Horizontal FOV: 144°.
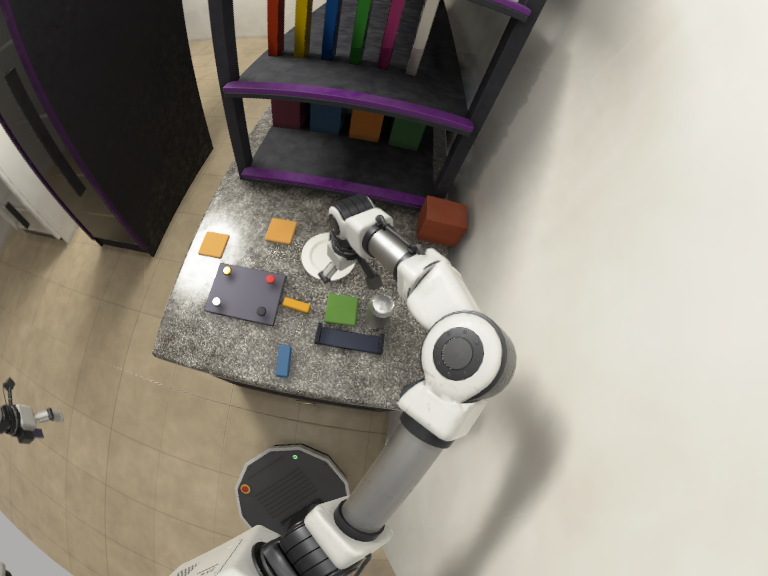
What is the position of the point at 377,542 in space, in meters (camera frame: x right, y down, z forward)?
(-0.009, 0.338, 0.308)

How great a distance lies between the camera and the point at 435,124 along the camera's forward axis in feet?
2.31

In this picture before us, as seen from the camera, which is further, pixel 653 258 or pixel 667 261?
pixel 653 258

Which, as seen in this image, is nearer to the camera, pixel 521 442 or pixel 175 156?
pixel 521 442

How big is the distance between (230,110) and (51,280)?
242.3 centimetres

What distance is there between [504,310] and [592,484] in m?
0.42

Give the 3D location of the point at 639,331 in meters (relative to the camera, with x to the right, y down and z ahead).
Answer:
(0.310, 0.053, 0.278)

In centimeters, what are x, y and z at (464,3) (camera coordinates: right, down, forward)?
(53.8, -190.1, 136.4)

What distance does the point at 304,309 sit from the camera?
832mm

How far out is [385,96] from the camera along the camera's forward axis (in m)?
0.71

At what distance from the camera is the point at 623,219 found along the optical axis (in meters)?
0.33

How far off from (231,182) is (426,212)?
71.3 centimetres

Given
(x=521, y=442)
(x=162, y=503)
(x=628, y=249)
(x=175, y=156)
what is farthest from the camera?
(x=175, y=156)

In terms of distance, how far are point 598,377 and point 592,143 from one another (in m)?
0.37

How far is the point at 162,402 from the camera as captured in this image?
1383 millimetres

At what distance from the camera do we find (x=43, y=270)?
143.1 centimetres

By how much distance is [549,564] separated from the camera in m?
0.27

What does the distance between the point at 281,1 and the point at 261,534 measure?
1.32 m

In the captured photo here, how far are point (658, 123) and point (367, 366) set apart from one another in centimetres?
82.5

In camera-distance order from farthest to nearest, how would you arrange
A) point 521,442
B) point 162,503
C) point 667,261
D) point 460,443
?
point 162,503
point 460,443
point 521,442
point 667,261

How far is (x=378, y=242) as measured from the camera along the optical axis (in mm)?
432

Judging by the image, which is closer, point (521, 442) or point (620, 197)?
point (620, 197)

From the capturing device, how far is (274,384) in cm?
75.0
